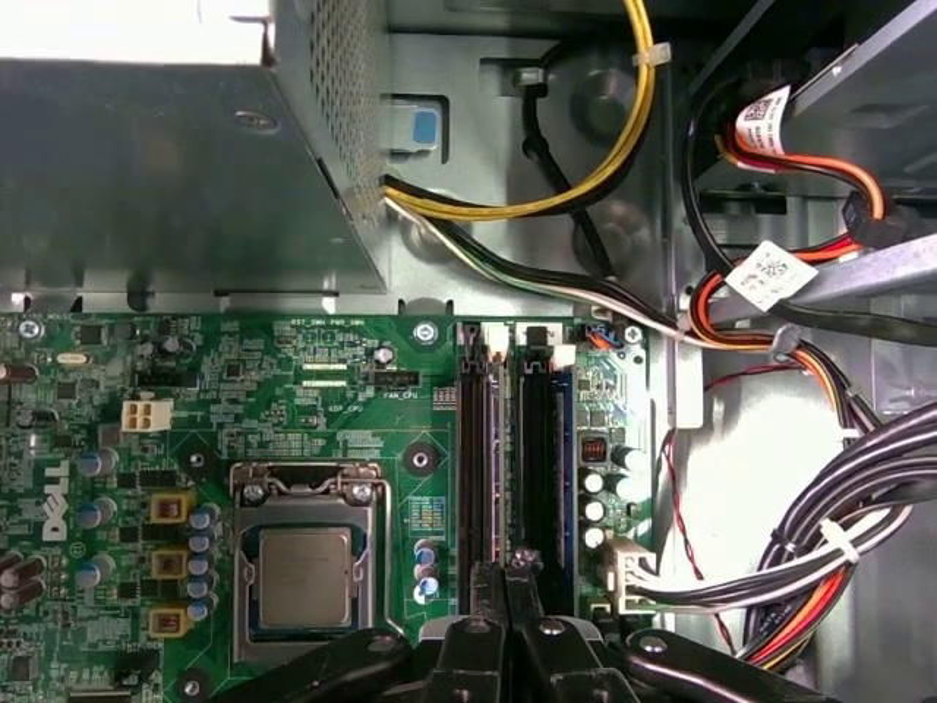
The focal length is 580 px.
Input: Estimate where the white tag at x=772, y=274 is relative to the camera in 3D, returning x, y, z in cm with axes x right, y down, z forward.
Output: (7.0, -1.9, 13.2)
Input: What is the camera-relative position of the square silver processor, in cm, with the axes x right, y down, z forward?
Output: (-5.3, 7.4, 18.9)
